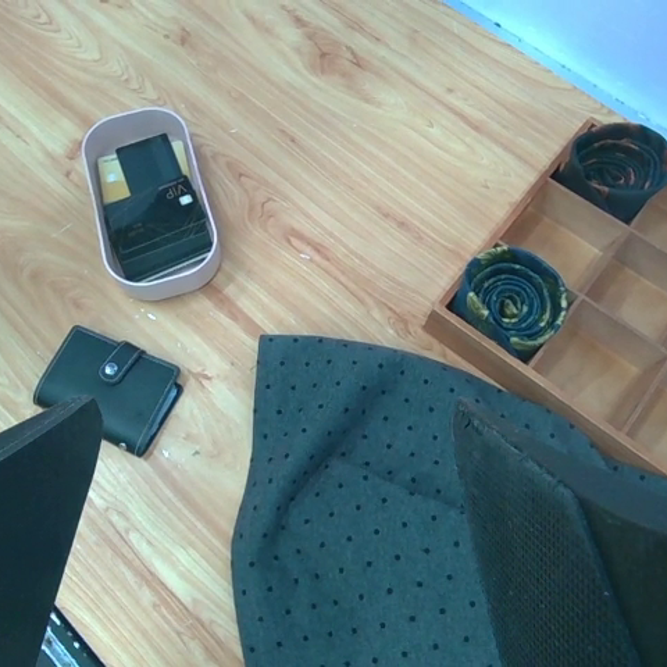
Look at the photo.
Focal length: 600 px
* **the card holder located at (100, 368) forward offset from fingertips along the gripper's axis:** 22 cm
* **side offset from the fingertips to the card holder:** 16 cm to the left
